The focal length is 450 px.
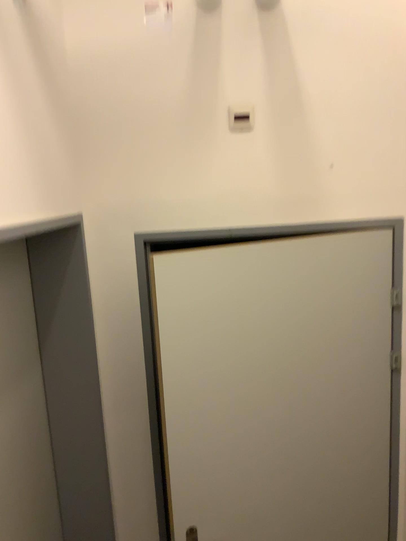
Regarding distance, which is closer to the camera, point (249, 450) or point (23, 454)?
point (23, 454)

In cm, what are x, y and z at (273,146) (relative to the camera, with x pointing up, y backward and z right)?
(43, -162, 26)

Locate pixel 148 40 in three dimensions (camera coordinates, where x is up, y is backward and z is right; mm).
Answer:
(778, -1552, -188)

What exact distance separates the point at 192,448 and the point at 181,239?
0.67 meters

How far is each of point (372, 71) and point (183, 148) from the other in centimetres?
72

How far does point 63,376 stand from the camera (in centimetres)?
163

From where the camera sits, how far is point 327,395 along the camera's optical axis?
1.63m

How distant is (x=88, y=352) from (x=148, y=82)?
0.99 meters

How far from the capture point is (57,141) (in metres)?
1.43

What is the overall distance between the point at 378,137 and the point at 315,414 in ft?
3.37

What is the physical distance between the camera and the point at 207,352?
1414mm

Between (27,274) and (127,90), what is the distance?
28.7 inches

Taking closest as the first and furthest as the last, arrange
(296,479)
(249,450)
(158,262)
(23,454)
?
(158,262)
(23,454)
(249,450)
(296,479)

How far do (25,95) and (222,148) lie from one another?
0.70m

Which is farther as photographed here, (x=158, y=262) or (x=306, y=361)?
(x=306, y=361)

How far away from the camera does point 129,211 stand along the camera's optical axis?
1659mm

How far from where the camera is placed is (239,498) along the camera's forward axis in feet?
5.02

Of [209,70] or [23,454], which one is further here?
[209,70]

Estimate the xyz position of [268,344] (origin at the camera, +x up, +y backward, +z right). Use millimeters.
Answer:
(-267, -1496, 222)

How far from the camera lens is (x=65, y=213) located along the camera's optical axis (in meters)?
1.46

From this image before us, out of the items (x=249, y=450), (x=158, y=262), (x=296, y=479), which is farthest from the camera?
(x=296, y=479)

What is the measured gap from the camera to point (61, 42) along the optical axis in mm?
1548

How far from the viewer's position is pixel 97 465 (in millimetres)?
1695
